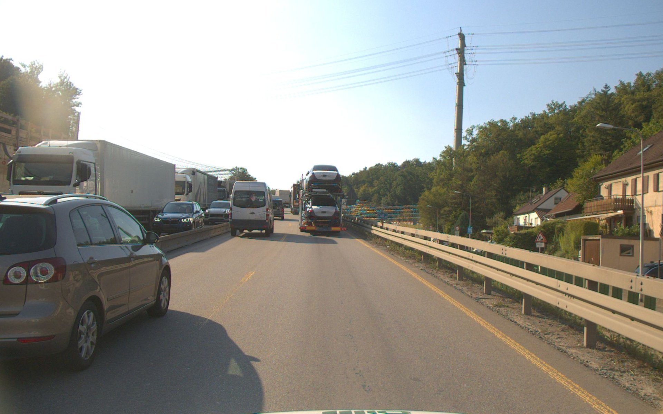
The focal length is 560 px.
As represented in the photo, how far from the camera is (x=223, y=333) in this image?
675cm

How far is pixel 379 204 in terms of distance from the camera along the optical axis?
25.2 metres

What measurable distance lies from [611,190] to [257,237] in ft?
105

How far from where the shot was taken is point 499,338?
665 cm

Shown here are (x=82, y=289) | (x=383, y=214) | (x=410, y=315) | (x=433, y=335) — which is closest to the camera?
(x=82, y=289)

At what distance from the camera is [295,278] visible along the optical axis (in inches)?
467

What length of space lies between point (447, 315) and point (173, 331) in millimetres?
3705

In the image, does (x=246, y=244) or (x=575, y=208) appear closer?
(x=246, y=244)

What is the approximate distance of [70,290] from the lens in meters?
4.86

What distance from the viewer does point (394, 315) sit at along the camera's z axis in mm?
7870

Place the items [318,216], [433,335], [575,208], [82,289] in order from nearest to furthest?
[82,289]
[433,335]
[318,216]
[575,208]

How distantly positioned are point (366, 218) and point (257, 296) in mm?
24384

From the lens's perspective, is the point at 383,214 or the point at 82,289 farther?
the point at 383,214

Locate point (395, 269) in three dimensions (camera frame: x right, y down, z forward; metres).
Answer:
(1.41, 1.54, 13.55)

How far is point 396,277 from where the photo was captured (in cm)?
1210

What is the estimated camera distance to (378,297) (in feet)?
30.6

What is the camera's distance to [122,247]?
627cm

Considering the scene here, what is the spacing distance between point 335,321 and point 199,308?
217 cm

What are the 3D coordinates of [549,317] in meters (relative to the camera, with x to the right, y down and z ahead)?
(3.15, 1.61, 8.25)

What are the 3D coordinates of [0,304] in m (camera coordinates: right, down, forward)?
(-2.40, 0.68, 3.96)

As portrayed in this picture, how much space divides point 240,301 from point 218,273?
374cm

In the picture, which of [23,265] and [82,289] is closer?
[23,265]

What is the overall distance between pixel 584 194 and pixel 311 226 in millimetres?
32322
